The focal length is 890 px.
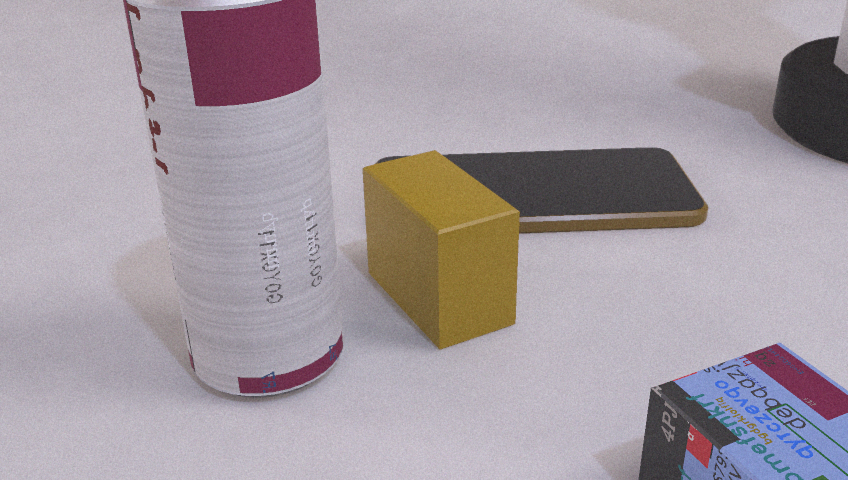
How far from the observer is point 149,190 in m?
0.430

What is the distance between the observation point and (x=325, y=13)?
698 millimetres

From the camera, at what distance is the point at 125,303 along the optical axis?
344 millimetres

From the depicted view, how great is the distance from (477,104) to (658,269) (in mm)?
197

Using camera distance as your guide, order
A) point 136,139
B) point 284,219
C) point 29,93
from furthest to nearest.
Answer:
point 29,93, point 136,139, point 284,219

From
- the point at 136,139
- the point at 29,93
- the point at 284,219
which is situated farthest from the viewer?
the point at 29,93

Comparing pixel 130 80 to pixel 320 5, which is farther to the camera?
pixel 320 5

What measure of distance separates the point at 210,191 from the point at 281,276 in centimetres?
3.5

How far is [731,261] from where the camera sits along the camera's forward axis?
1.189ft

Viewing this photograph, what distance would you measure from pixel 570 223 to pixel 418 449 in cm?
14.7

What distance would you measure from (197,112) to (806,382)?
177mm

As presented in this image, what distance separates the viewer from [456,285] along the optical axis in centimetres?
30.3

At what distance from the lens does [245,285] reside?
26.7cm

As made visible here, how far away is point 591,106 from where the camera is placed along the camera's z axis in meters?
0.515

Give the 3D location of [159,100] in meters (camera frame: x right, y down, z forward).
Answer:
(-0.072, -0.038, 0.243)

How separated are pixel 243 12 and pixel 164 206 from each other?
0.069 m

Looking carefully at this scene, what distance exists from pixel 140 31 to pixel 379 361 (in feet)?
0.445

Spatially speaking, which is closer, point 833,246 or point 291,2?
point 291,2

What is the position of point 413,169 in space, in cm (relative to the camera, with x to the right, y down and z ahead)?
(-0.4, -2.6, 33.1)

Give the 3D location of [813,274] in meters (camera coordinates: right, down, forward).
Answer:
(0.154, 0.014, 0.353)

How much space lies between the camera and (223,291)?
0.269 meters

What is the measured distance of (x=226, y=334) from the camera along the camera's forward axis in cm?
27.7
